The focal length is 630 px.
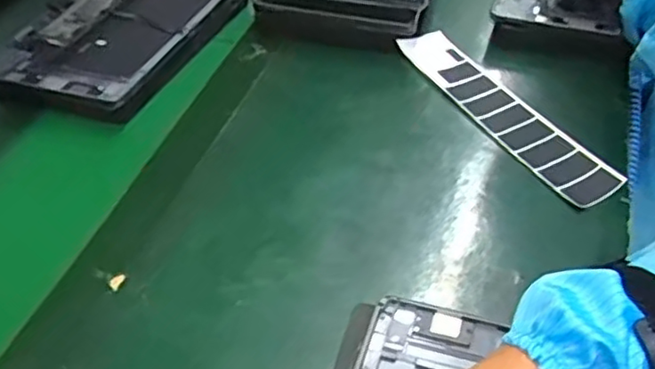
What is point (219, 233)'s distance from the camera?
489 millimetres

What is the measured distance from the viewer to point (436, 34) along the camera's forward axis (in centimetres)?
66.0

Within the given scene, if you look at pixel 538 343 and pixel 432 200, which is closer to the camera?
pixel 538 343

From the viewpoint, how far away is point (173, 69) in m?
0.633

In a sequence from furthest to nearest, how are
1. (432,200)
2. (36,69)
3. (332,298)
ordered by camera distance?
(36,69) → (432,200) → (332,298)

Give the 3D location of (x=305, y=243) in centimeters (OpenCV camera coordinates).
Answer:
(-1.6, 4.5, 48.0)

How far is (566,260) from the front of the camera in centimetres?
44.7

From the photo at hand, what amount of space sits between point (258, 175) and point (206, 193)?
4.6 cm

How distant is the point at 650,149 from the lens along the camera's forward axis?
63.4 cm

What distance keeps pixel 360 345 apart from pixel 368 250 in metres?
0.106

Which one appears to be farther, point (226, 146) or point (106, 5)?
point (106, 5)

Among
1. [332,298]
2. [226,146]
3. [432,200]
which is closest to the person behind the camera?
[332,298]

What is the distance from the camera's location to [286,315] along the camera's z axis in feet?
1.426

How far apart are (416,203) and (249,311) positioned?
0.158 metres

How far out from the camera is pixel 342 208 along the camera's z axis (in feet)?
1.652

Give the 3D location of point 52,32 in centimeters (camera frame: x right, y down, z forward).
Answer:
(-26.6, -14.6, 66.6)

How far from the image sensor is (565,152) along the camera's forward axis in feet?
1.709

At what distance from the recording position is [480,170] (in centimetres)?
52.0

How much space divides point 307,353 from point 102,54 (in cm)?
37.9

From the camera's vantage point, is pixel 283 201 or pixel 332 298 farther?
pixel 283 201

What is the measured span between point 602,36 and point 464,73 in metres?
0.134

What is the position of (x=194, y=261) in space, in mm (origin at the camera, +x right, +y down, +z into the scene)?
(-96, 57, 470)

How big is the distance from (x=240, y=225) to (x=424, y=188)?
0.492ft
